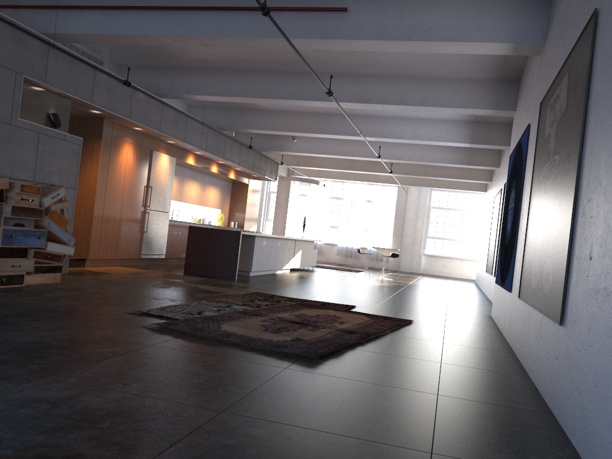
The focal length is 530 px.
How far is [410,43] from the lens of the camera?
254 inches

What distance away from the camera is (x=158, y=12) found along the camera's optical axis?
23.5 feet

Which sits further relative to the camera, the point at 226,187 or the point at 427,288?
the point at 226,187

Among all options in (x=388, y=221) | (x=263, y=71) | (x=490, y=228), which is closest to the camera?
(x=263, y=71)

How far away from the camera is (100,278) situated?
26.8 ft

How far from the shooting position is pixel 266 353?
4.31 meters

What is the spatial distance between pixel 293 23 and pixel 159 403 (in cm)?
533

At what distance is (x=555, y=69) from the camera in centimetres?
506

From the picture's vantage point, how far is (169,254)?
1224 cm

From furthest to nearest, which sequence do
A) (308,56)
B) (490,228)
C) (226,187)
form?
(226,187) → (490,228) → (308,56)

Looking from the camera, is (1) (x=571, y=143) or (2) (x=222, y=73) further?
(2) (x=222, y=73)

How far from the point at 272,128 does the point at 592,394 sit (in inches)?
437

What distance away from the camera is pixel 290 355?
14.0 ft

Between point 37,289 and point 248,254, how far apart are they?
220 inches

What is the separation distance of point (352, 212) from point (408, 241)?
2833 millimetres

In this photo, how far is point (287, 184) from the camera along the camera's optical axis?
71.3 feet

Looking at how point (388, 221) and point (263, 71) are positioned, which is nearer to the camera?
point (263, 71)

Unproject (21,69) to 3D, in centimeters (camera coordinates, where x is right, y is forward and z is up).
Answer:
(-410, 707, 229)

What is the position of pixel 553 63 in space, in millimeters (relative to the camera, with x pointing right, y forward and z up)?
(2219, 5218, 1749)

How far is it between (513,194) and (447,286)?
8.68m

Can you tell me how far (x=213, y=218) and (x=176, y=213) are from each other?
220cm

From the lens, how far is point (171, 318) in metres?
5.35

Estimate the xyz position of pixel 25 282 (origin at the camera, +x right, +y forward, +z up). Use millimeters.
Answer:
(-3750, 6560, -520)
